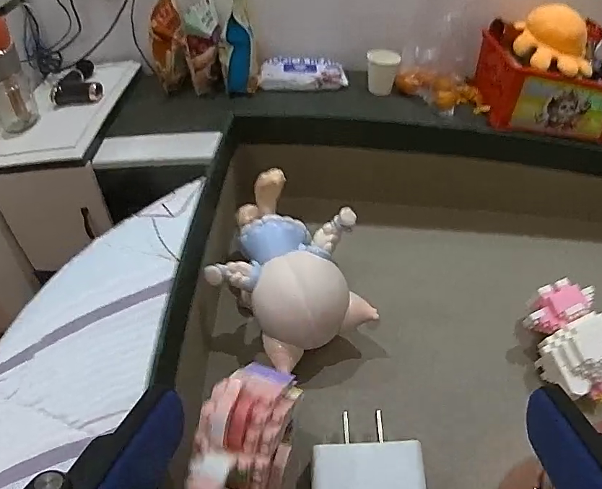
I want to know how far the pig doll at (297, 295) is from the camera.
16.9 centimeters or so.

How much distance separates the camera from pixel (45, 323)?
The camera is 20.3 centimeters from pixel (45, 323).

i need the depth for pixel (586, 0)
Estimated at 81.7 centimeters.

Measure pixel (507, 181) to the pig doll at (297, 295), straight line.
Straight line: 14.4 centimeters.

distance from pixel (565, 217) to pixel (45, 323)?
Around 30.5 centimeters.

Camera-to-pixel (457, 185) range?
Roughly 23.5 centimeters.

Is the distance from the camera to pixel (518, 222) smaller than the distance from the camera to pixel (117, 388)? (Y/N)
N.

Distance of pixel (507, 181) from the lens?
Estimated at 23.1 centimeters.

